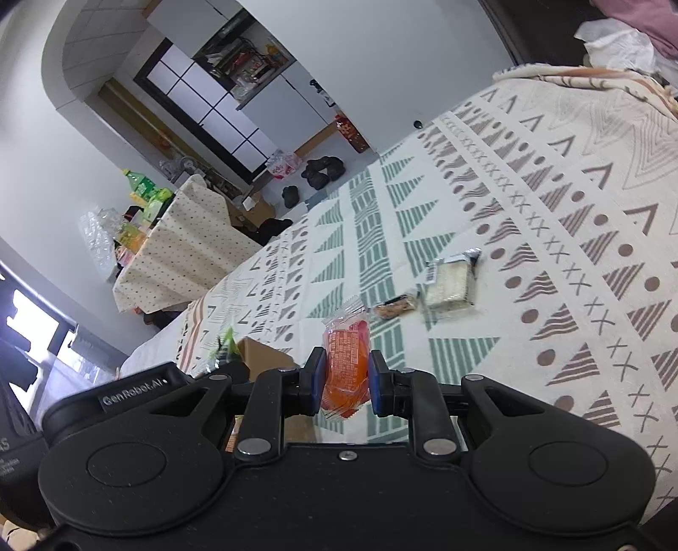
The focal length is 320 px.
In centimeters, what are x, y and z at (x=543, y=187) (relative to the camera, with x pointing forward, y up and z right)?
(30.8, 10.6, 22.8)

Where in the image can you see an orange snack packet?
(345, 360)

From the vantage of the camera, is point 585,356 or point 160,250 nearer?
point 585,356

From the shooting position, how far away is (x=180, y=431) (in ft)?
0.18

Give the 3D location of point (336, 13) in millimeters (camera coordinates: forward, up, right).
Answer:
(1012, 1150, -51)

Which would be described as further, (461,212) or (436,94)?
(436,94)

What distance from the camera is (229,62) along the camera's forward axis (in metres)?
2.27

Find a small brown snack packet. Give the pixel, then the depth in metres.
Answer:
(394, 307), 0.349 metres

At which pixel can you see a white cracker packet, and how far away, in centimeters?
(449,279), 31.0 centimeters

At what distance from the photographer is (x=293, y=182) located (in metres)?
2.32

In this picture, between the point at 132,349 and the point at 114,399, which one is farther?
the point at 132,349

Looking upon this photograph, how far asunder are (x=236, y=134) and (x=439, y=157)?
3.02 m

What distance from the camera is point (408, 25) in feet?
3.45

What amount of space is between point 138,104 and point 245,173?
1.51 m

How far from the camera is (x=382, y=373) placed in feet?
0.33

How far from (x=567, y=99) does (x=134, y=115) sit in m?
3.56

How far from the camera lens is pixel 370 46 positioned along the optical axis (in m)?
1.13

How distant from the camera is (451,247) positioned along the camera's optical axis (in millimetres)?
363

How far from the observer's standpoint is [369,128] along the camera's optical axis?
1.45 m

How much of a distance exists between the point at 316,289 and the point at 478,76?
1.41 meters
